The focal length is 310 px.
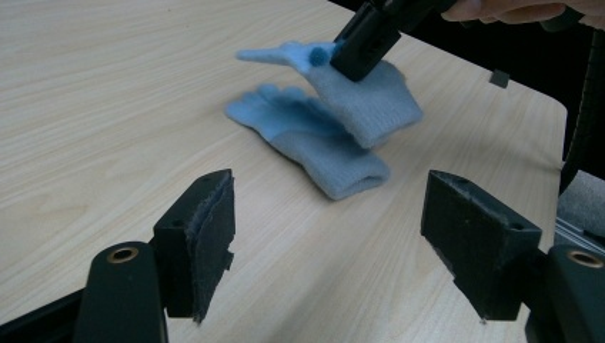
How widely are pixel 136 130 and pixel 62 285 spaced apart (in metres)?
0.112

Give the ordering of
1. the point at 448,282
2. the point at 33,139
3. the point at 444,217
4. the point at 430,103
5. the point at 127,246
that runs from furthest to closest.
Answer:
1. the point at 430,103
2. the point at 33,139
3. the point at 448,282
4. the point at 444,217
5. the point at 127,246

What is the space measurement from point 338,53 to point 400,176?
10.3 cm

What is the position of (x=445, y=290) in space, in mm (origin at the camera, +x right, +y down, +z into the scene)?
(80, 67, 172)

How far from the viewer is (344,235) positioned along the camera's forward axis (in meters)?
0.187

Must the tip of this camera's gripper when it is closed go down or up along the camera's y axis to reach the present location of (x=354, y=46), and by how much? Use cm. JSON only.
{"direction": "up", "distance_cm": 8.1}

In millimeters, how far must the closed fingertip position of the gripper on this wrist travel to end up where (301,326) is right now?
75

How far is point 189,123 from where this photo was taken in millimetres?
233

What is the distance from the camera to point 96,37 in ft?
0.967

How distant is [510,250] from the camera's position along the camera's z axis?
0.223 ft

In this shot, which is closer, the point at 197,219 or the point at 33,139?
the point at 197,219

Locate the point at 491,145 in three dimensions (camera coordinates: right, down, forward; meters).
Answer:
(0.175, -0.025, 0.286)

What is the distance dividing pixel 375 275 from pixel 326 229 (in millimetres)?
38

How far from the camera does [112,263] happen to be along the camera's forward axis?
6.2 centimetres

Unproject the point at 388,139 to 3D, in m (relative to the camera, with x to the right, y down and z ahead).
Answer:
(0.073, -0.028, 0.264)

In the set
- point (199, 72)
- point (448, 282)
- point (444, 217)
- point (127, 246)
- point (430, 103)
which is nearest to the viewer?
point (127, 246)

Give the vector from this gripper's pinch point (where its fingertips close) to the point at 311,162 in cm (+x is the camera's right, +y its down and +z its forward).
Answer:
(-0.4, -1.4, 8.8)

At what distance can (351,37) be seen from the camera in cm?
17.9

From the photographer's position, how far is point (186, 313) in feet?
0.235

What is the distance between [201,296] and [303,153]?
0.464 feet

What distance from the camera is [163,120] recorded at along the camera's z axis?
0.757 ft

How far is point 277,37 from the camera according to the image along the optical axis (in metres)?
0.364

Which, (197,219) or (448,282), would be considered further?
(448,282)

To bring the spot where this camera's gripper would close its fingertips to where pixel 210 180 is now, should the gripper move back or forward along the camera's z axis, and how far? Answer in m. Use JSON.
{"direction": "back", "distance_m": 0.023}

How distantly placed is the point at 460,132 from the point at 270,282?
232 mm

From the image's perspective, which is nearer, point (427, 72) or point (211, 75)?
point (211, 75)

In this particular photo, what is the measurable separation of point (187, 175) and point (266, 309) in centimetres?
9.8
